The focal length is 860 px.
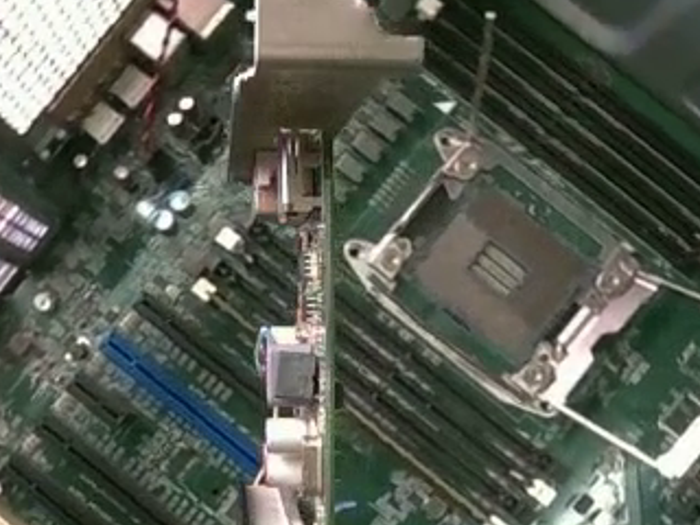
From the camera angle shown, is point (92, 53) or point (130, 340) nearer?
point (92, 53)

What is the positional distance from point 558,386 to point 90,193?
7.60 inches

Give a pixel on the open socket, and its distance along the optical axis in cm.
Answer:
[499, 261], 34.1 cm

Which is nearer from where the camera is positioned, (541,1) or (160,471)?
(160,471)

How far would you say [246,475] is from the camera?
0.32m

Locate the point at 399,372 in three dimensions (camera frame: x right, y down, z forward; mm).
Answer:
(18, 42, 331)

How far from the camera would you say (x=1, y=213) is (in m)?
0.27

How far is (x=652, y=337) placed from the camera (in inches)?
13.53

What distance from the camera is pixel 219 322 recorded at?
0.33 metres

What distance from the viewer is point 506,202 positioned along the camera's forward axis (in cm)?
34.3

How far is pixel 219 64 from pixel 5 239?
112mm

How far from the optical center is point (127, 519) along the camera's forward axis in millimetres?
318

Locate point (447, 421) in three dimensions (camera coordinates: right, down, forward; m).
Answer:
(0.036, 0.060, 0.328)

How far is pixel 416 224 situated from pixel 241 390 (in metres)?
0.09

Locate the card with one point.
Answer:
(285, 407)

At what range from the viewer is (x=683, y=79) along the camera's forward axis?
1.114 feet

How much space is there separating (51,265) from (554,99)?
0.20 m

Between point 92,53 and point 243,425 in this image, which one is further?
point 243,425

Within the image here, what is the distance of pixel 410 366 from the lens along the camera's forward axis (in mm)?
331
